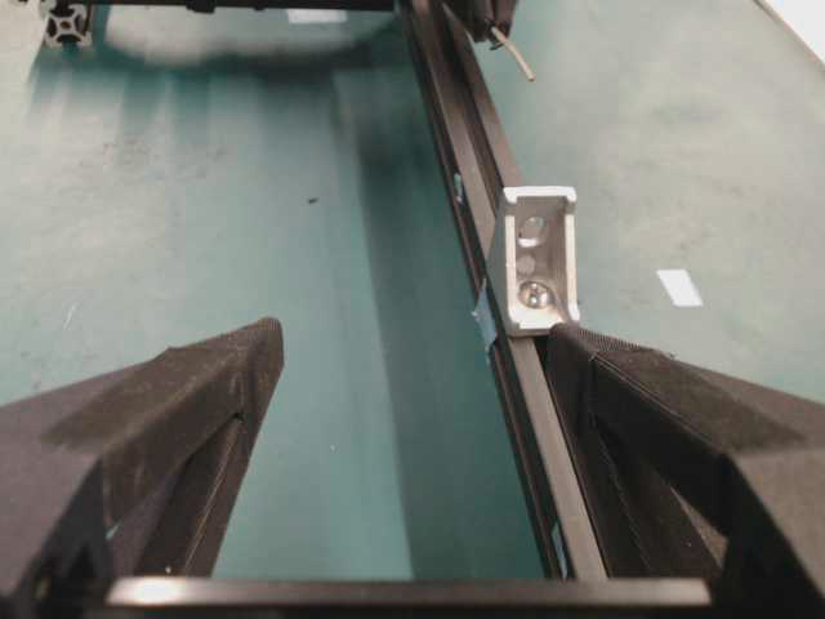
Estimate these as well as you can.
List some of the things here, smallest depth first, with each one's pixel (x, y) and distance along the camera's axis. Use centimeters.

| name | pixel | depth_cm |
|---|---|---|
| silver metal corner bracket | [531, 258] | 22.6 |
| black aluminum extrusion rail | [475, 151] | 28.2 |

